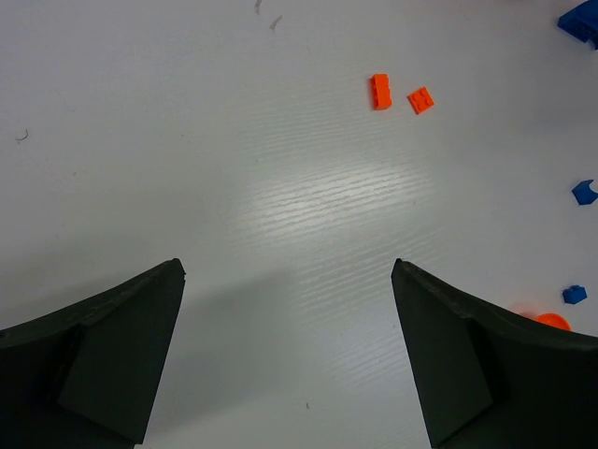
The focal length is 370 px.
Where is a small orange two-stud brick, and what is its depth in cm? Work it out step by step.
Pixel: (380, 89)
Opposite edges: (379, 74), (383, 109)
Apparent size = √((383 − 379)² + (109 − 74)²) = 35 px
True size ≈ 2.6 cm
Depth = focal length × true size / apparent size = 370 × 2.6 / 35 = 27.5 cm
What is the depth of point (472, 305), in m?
0.094
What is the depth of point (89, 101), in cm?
21.6
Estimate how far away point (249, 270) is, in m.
0.237
